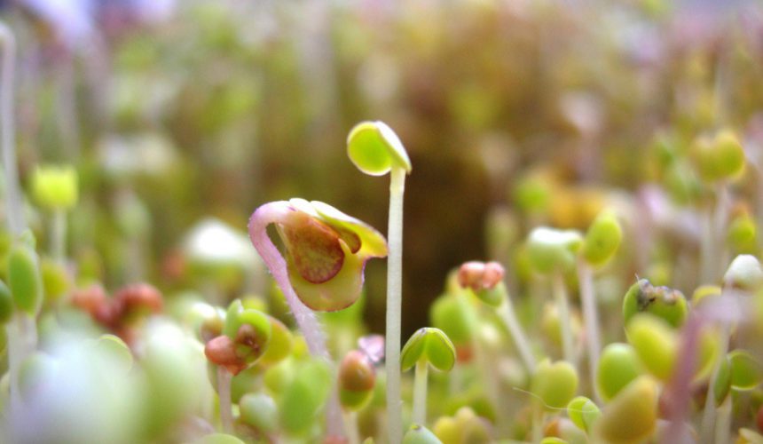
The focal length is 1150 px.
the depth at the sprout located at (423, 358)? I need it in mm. 113 mm
